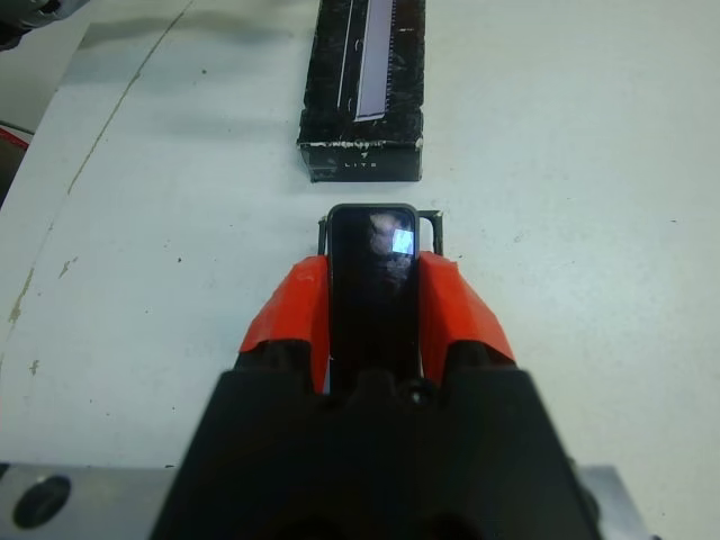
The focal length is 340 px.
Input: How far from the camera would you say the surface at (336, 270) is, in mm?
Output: Close to 114 millimeters.
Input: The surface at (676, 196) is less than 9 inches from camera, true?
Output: yes
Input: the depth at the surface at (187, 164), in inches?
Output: 7.1 inches or so.
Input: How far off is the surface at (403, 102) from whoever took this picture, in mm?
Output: Estimated at 146 millimeters.
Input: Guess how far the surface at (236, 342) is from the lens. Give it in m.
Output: Roughly 0.147 meters from the viewpoint.
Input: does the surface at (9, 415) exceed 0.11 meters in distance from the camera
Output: yes
